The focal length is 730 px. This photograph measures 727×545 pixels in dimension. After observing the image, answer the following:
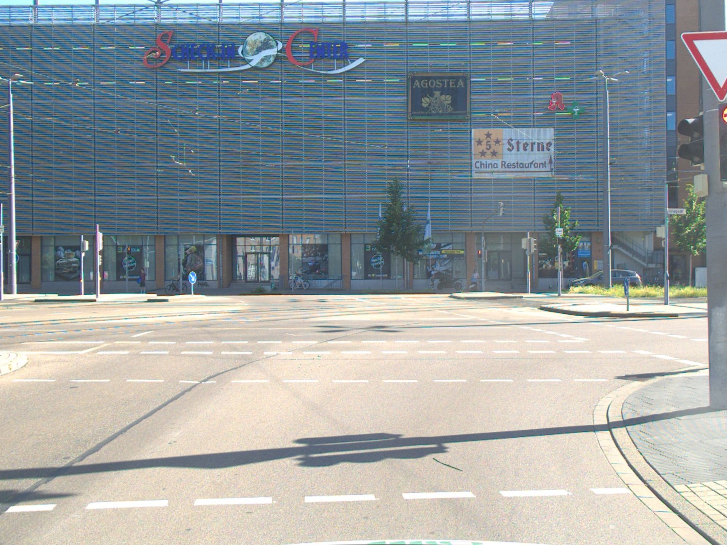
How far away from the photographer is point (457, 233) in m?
62.8

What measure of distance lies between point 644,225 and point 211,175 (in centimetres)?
3730

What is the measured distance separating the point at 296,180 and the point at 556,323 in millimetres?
45669

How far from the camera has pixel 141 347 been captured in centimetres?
1379

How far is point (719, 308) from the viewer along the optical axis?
2437 centimetres

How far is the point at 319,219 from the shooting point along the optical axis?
206ft

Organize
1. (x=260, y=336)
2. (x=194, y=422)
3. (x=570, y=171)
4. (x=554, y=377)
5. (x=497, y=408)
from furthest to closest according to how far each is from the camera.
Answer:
(x=570, y=171) → (x=260, y=336) → (x=554, y=377) → (x=497, y=408) → (x=194, y=422)

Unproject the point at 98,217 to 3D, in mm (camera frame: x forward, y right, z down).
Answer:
(63579, -22677, -4523)

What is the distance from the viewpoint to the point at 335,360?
12026 millimetres

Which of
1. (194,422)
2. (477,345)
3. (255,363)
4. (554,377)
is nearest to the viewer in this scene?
(194,422)

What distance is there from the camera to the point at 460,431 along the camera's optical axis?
23.1 ft

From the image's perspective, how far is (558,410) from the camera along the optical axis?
26.7 feet

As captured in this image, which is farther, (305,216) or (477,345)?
(305,216)

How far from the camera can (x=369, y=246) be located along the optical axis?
63.2 meters

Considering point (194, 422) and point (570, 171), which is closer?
point (194, 422)

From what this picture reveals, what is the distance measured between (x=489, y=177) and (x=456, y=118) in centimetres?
555

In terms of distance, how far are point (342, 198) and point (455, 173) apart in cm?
990

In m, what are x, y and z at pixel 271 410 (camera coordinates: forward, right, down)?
(7.96, -0.99, 1.42)

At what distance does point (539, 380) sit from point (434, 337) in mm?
5430

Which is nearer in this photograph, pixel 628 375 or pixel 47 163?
pixel 628 375

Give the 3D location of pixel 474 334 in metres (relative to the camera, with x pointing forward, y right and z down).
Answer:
(16.52, 2.50, 1.33)

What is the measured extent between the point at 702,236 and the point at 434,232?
69.7ft

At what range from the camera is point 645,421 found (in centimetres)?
742
